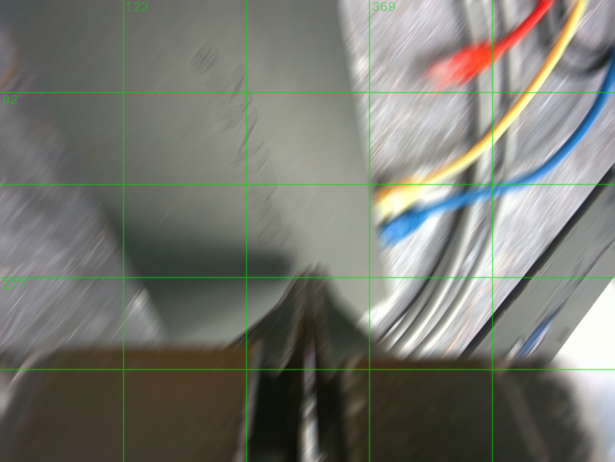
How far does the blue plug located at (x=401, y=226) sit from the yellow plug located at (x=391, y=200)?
0.6 inches.
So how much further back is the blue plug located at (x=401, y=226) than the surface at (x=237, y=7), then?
3.0 inches.
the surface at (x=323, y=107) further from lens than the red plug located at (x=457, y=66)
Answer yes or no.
No.
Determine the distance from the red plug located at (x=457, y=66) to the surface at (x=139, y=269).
6.5 inches.
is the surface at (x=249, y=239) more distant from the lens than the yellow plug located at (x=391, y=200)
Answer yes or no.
No.
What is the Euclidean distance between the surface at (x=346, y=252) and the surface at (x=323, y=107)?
2.3 inches.
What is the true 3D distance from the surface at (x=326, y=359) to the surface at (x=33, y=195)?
4.5 inches.
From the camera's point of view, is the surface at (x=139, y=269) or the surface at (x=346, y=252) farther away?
The surface at (x=346, y=252).
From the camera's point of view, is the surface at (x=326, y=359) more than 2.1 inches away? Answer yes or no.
Yes.
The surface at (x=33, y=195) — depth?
5.0 inches.
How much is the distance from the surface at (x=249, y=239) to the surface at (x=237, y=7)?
2.9 inches.
